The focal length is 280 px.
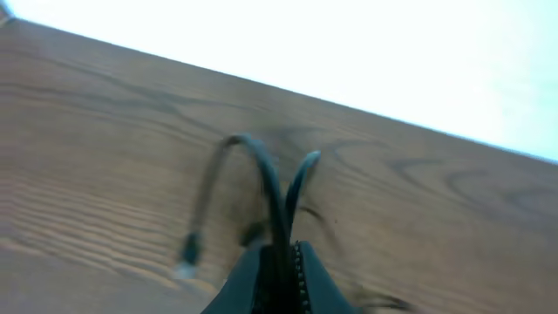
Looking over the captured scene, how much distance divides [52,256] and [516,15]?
0.61m

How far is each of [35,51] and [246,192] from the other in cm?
43.0

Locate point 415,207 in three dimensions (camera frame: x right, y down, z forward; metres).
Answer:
(0.205, 0.076, 0.430)

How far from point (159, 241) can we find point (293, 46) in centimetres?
33.3

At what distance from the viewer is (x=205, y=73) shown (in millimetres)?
500

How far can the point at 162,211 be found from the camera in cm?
36.7

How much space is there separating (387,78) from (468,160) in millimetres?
212

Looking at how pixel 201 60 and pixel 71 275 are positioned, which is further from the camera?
pixel 201 60

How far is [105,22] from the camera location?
1.541 ft

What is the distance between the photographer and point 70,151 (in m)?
0.39

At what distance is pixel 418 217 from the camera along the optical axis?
1.385 ft

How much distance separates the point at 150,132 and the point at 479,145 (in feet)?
1.87

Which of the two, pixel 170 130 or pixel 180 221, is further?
pixel 170 130

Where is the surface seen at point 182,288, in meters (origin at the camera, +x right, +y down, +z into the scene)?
(-0.114, 0.152, 0.326)

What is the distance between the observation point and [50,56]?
0.47 m

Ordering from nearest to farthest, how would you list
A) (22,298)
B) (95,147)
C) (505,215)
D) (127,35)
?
(22,298) < (95,147) < (505,215) < (127,35)

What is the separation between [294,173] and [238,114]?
0.14m

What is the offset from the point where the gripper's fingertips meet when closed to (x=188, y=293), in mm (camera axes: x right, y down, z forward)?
(-106, 123, 229)

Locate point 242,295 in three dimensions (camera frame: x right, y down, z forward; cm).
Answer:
(-0.8, 3.0, 6.1)

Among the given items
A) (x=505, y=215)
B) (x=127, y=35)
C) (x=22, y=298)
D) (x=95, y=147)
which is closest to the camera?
(x=22, y=298)

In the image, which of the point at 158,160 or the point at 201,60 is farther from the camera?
the point at 201,60

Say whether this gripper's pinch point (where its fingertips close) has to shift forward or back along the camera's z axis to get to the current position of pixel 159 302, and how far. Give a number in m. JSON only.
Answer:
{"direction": "forward", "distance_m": 0.220}

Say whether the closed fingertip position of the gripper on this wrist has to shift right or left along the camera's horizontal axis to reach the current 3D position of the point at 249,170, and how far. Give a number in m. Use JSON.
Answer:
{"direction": "left", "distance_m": 0.045}

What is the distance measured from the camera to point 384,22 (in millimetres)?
375

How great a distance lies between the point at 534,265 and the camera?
1.351 feet

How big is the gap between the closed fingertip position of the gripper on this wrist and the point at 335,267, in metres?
0.30

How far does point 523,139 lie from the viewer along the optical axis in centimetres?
49.3
